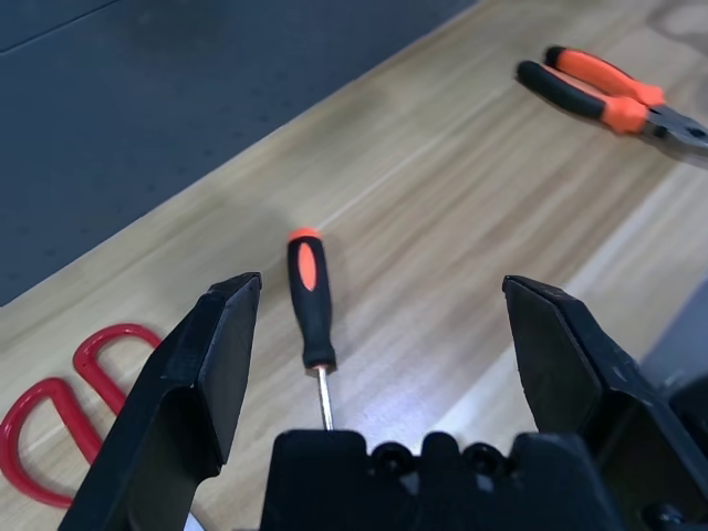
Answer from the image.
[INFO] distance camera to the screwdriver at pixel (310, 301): 24.5 cm
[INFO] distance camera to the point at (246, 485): 20.8 cm
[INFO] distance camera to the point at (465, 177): 30.4 cm
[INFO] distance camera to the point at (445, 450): 6.0 cm
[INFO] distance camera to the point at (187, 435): 8.3 cm
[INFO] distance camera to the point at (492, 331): 24.1 cm
